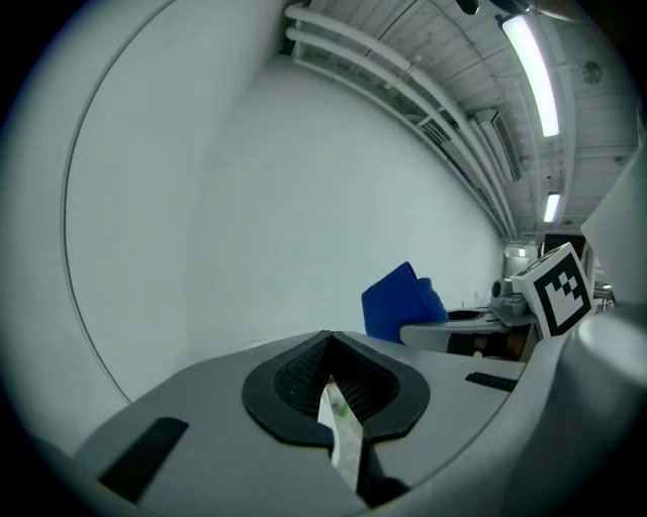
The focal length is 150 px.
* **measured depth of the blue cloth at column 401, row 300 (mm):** 160
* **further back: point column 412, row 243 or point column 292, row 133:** point column 412, row 243
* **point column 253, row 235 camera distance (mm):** 870
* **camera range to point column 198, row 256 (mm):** 740
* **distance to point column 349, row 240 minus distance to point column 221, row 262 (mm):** 317
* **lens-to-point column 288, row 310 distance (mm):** 989
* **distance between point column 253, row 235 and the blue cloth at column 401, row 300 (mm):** 909
